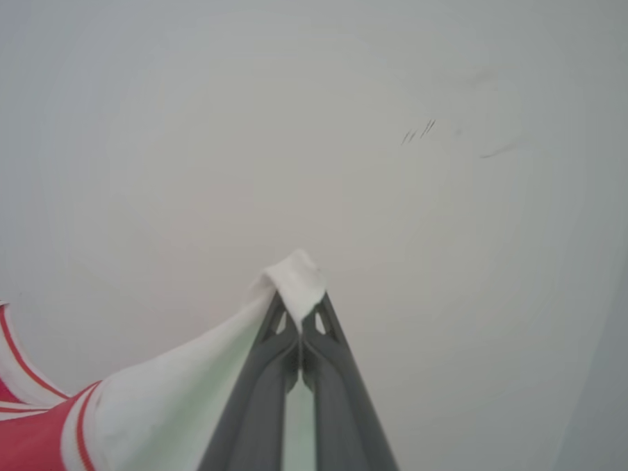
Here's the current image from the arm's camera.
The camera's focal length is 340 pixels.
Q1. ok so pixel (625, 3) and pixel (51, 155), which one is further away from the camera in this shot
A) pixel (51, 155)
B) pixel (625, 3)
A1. A)

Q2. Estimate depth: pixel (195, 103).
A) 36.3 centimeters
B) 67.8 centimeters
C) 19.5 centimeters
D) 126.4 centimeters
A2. A)

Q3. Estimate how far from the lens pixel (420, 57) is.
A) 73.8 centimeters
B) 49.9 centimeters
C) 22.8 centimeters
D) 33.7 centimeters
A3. D)

